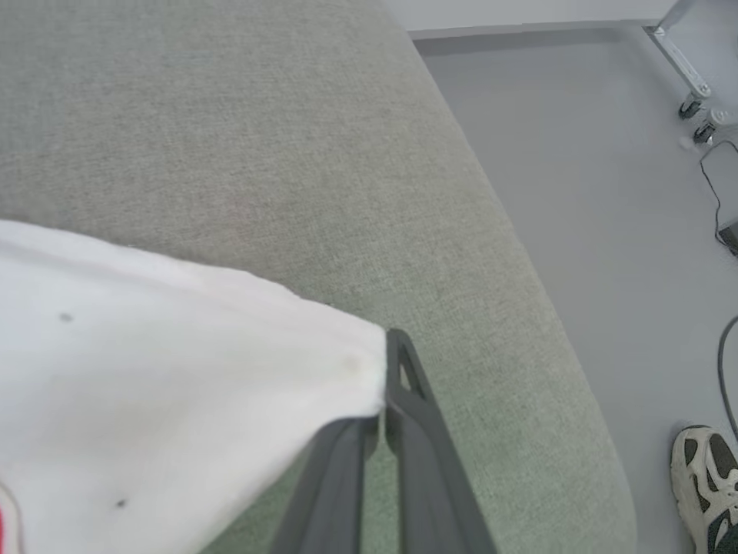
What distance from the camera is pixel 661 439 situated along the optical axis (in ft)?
1.896

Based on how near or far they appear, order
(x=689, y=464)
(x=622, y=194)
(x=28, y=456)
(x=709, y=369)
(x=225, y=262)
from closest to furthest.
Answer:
(x=28, y=456), (x=225, y=262), (x=689, y=464), (x=709, y=369), (x=622, y=194)

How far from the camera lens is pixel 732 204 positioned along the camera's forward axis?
794 mm

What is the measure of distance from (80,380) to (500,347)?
0.179 m

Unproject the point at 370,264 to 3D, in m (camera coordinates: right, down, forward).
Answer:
(0.001, -0.006, 0.186)

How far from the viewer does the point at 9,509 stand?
116 millimetres

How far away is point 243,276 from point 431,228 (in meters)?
0.103

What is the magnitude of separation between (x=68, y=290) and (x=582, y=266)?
0.732 meters

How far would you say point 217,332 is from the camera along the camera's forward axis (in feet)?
0.454

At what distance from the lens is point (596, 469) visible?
0.188 metres

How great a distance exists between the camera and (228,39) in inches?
8.46

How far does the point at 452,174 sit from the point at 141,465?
0.204m

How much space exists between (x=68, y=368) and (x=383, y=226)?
143mm

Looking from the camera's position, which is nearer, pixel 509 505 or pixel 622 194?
pixel 509 505

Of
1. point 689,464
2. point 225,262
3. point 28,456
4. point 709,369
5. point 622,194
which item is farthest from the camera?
point 622,194

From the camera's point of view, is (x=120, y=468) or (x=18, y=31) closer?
(x=120, y=468)

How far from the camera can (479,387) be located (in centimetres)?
18.2

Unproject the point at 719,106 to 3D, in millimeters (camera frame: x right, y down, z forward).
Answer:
(843, -410, 862)

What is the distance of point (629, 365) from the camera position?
61.7 cm

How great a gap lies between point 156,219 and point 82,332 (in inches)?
2.22

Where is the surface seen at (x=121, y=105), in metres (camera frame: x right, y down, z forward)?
(-0.121, -0.084, 0.182)

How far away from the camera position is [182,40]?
206 millimetres
